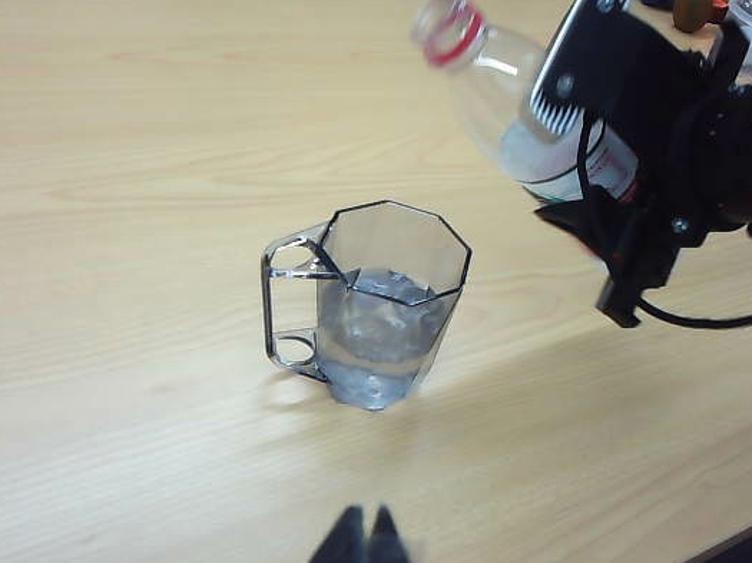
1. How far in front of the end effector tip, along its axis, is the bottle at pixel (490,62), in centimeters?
~25.7 cm
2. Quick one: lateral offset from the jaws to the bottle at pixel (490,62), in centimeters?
3.5 cm right
